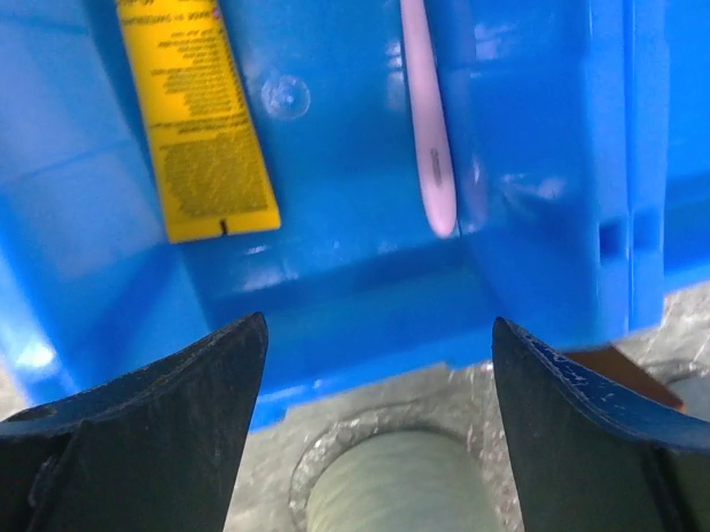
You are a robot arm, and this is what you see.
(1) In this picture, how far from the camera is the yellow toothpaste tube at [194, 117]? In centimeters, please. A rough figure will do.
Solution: 19 cm
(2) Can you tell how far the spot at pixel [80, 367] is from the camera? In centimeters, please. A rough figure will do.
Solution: 12 cm
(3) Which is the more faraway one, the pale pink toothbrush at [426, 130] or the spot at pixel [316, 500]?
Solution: the spot at pixel [316, 500]
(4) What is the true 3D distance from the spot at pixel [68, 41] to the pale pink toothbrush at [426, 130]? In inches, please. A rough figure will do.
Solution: 5 in
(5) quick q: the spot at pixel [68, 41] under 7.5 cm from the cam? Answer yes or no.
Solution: no
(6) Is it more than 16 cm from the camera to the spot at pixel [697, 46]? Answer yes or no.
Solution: yes
